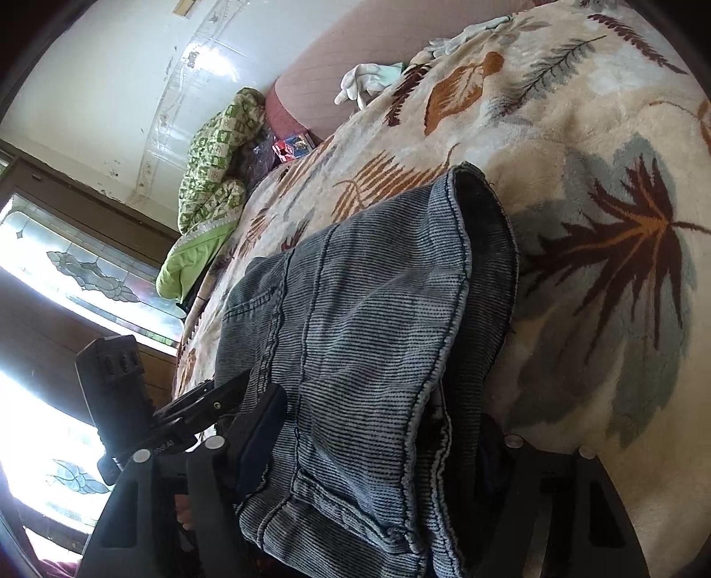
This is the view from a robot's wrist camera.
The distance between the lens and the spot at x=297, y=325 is 0.127 metres.
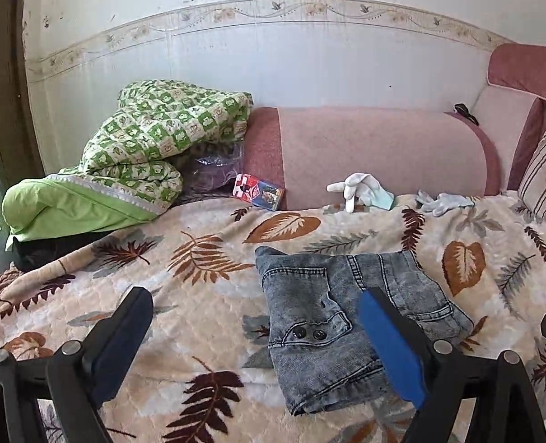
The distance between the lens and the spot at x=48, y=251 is 0.418 metres.
